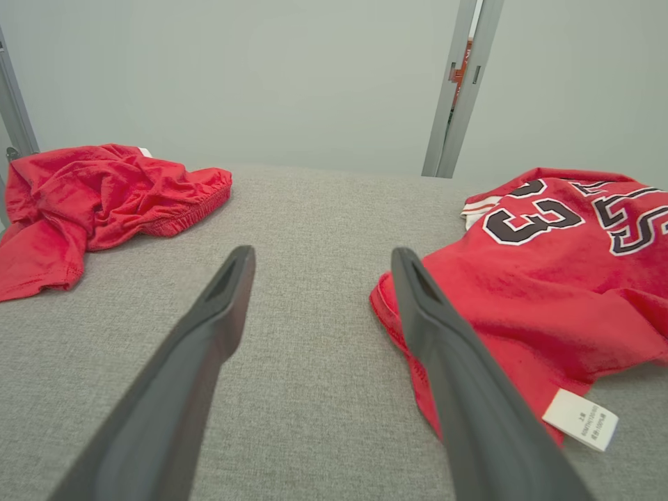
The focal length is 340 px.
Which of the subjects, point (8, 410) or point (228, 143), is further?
point (228, 143)

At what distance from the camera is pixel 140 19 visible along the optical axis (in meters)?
0.65

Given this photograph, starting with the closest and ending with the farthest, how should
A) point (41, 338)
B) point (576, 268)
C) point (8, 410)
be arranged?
point (8, 410), point (41, 338), point (576, 268)

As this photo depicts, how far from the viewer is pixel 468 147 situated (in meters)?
0.80

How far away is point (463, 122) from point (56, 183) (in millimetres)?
758

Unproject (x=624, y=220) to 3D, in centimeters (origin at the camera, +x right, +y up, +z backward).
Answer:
(23.7, 2.5, -28.4)

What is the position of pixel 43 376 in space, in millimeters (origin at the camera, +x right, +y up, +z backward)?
(-185, -81, -201)

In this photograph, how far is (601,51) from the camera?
0.68 meters

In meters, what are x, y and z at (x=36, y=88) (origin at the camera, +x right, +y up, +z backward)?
(-0.704, 0.384, -0.720)

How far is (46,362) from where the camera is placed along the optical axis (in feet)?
0.68

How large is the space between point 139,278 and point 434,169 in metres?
0.72

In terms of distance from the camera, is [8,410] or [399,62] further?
[399,62]

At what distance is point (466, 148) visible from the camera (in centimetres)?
79.9

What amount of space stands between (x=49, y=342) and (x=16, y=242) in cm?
12.1

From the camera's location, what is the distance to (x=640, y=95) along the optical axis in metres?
0.73

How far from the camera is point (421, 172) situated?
0.83m

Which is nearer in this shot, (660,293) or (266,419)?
(266,419)

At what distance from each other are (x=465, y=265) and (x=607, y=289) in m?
0.11

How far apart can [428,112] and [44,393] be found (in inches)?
30.92

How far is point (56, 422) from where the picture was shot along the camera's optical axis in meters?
0.18

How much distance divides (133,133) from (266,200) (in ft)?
1.99

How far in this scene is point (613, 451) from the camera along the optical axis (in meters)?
0.20

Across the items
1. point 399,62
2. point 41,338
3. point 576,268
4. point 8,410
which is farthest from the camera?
point 399,62
